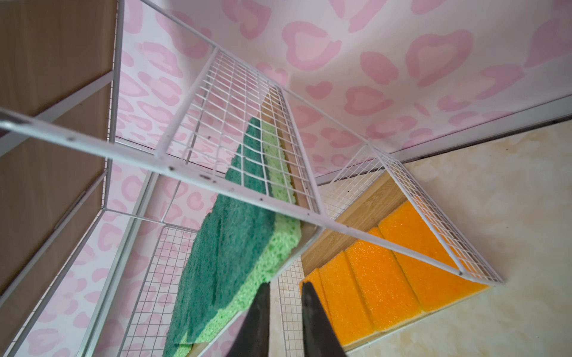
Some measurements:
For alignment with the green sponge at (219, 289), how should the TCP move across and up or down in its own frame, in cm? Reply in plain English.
You'd move 4.0 cm left and 2.7 cm down.

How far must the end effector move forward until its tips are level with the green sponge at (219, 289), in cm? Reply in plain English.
About 2.3 cm.

